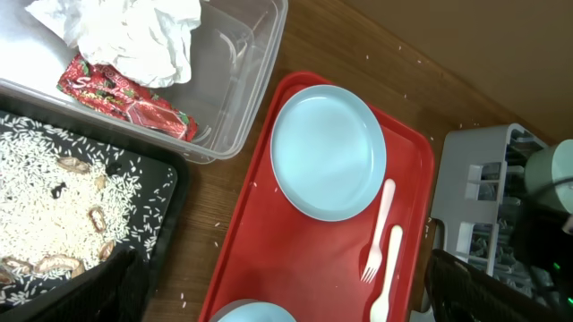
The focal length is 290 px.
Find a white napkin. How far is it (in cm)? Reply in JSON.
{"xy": [130, 34], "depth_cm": 28.1}
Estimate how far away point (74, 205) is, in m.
0.28
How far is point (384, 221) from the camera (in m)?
0.44
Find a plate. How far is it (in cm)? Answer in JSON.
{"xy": [327, 139], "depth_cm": 40.9}
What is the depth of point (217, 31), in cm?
35.9
